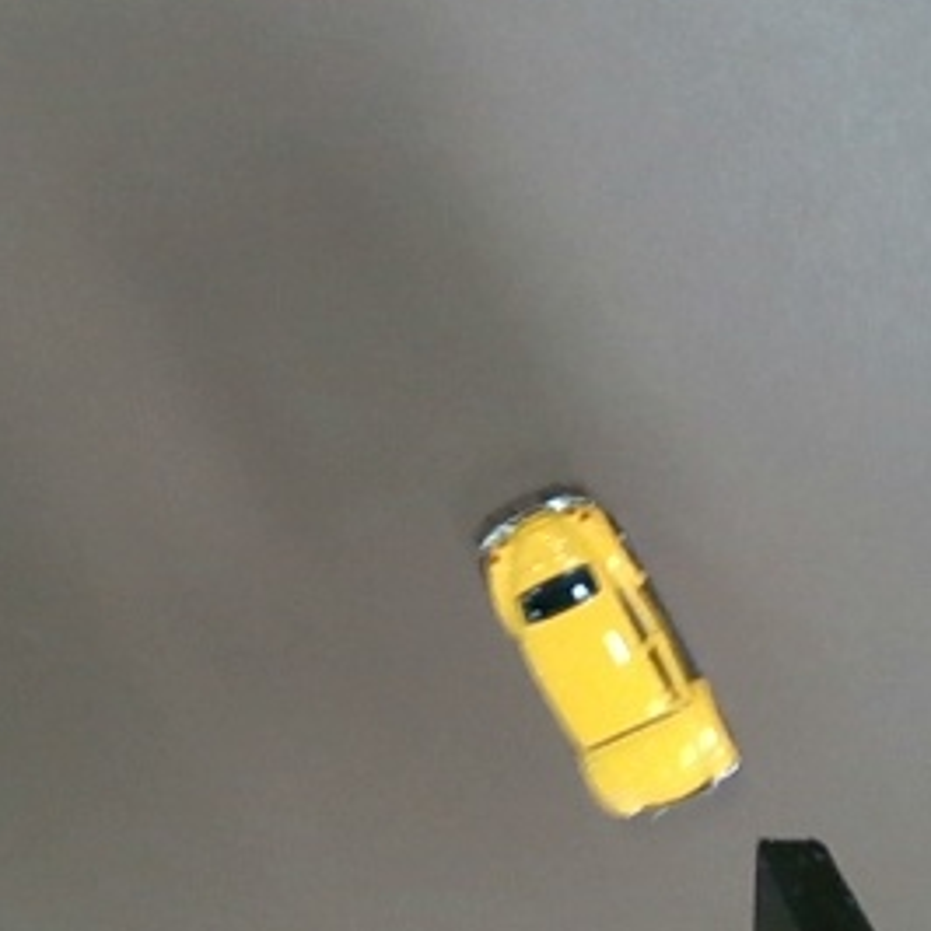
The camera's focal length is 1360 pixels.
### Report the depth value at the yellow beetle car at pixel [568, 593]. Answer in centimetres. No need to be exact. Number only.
42

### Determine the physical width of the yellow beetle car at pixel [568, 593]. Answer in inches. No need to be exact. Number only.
2

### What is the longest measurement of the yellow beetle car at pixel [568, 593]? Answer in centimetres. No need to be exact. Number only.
11

